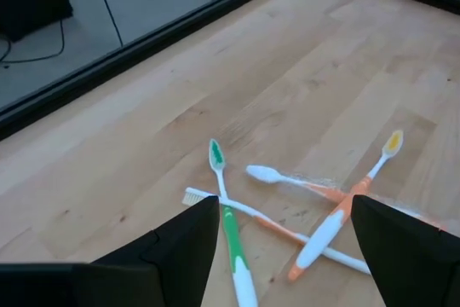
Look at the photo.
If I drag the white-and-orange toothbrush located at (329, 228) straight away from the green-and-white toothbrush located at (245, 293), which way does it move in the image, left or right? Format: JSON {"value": "right"}
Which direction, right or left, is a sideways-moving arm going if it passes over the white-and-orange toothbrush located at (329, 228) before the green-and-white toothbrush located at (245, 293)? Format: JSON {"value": "left"}
